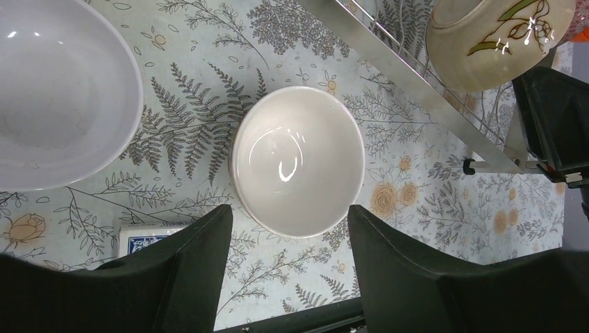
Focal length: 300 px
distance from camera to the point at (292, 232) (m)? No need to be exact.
About 0.23 m
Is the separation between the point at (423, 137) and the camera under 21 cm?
No
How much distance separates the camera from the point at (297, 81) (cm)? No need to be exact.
About 29 cm
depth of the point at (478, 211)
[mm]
About 443 mm
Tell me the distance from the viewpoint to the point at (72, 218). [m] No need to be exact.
About 0.21 m
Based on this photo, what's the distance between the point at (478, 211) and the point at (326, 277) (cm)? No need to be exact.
About 28 cm
